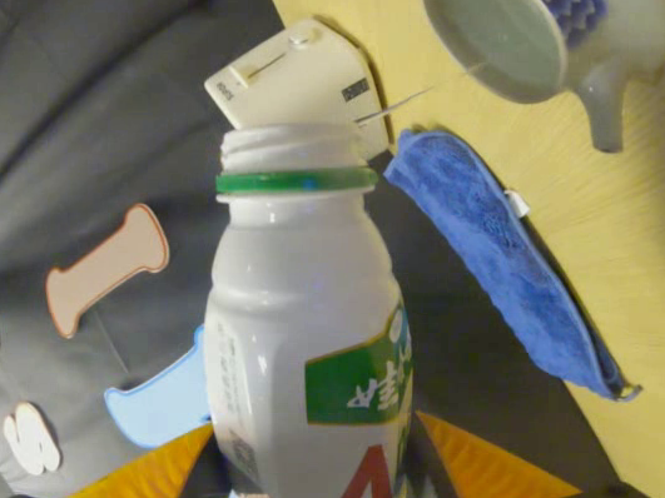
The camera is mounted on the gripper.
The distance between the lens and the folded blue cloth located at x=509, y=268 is 0.38 meters.
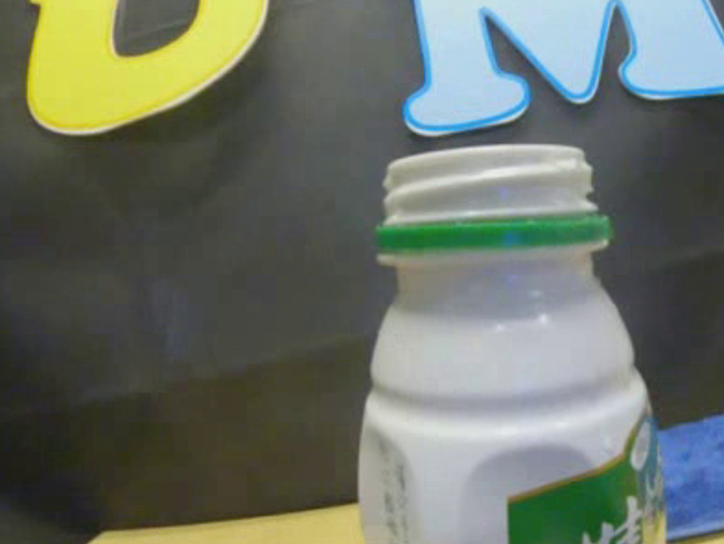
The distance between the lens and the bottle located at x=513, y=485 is 0.08 meters.
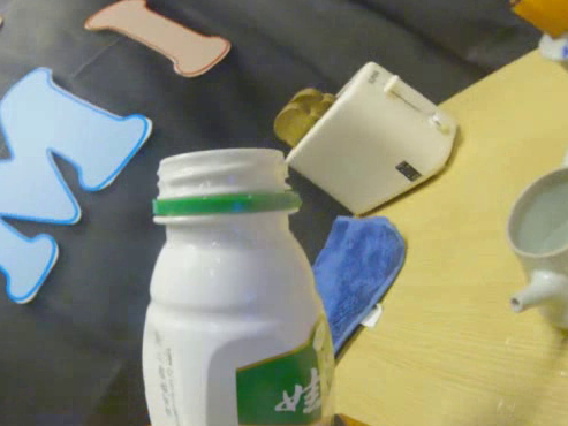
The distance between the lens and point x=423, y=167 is 0.45 meters.
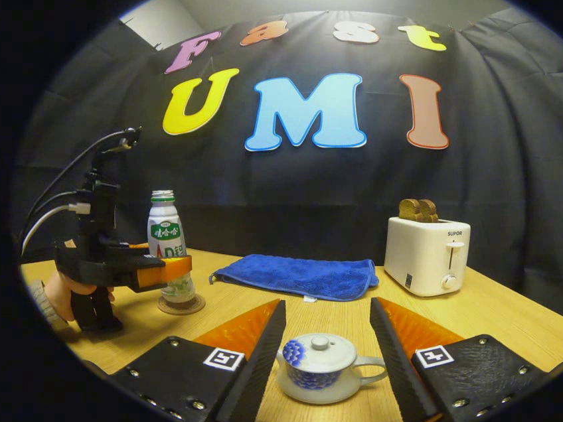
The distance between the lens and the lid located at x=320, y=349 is 0.13 meters.
